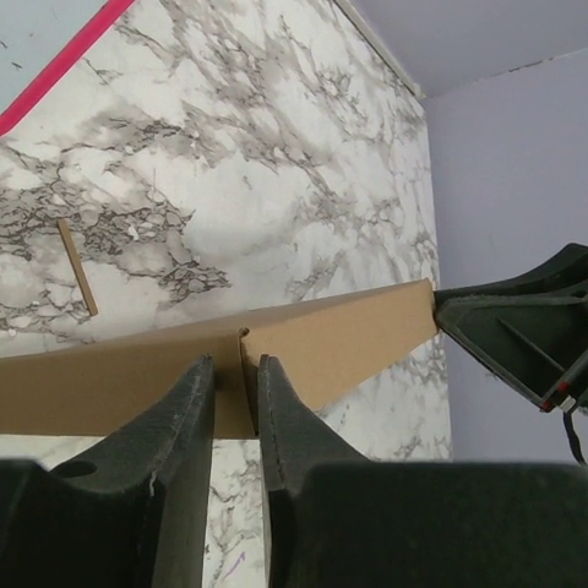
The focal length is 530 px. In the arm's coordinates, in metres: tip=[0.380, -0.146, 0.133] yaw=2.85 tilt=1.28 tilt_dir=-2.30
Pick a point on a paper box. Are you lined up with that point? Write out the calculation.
Paper box: at (76, 391)
Where the gripper would land, going straight down: (104, 372)
Gap right in the image: about -0.002 m
Gap up in the image: about -0.006 m
Image right, in the arm's axes = (cos(yaw), sin(yaw)) = (cos(2.85), sin(2.85)) = (-0.958, 0.287)
Image up, in the arm's axes = (-sin(yaw), cos(yaw)) = (-0.287, -0.958)
Move = gap right * image right + gap up * image up = -0.002 * (-0.958, 0.287) + (-0.006) * (-0.287, -0.958) = (0.004, 0.005) m
Goal = tip + move = (0.380, -0.146) + (0.004, 0.005) = (0.384, -0.141) m
Length of the move = sqrt(0.004^2 + 0.005^2) = 0.006 m
Lined up (within 0.02 m)? 0.006 < 0.02, so yes
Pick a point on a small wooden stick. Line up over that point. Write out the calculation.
Small wooden stick: at (61, 223)
Where the gripper would land, going straight down: (104, 372)
Gap right in the image: about 0.028 m (measured parallel to the ground, though from here the point appears left of the landing spot)
Gap up in the image: about 0.074 m
Image right, in the arm's axes = (cos(yaw), sin(yaw)) = (cos(2.85), sin(2.85)) = (-0.958, 0.287)
Image up, in the arm's axes = (-sin(yaw), cos(yaw)) = (-0.287, -0.958)
Move = gap right * image right + gap up * image up = 0.028 * (-0.958, 0.287) + 0.074 * (-0.287, -0.958) = (-0.048, -0.063) m
Goal = tip + move = (0.380, -0.146) + (-0.048, -0.063) = (0.332, -0.209) m
Length of the move = sqrt((-0.048)^2 + (-0.063)^2) = 0.079 m
Already lined up (within 0.02 m)? 0.079 >= 0.02, so no
